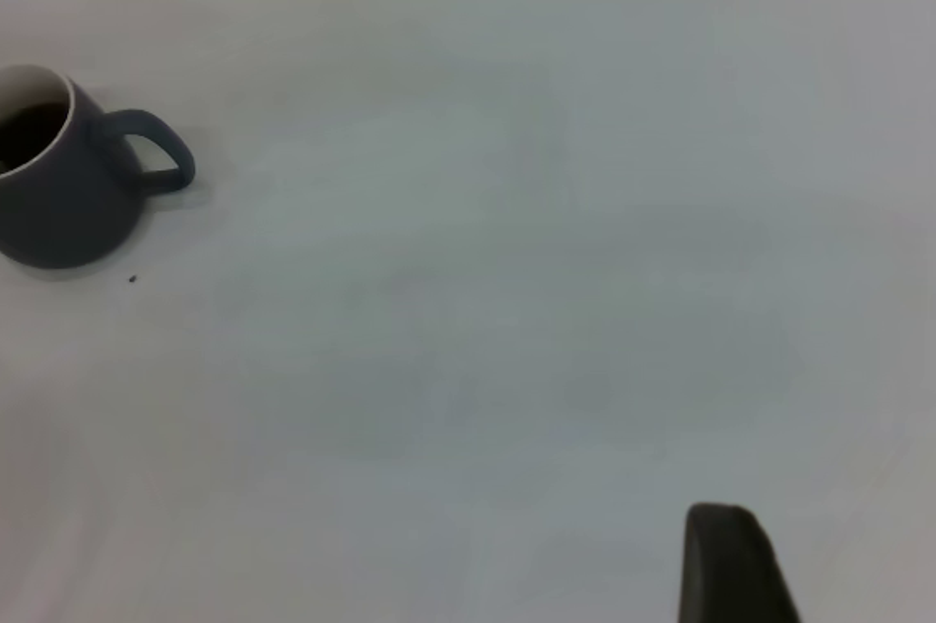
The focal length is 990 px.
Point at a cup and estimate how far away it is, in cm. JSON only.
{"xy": [46, 192], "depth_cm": 51.2}
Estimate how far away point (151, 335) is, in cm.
53.8
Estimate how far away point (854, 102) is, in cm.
58.2
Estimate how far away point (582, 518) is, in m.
0.474
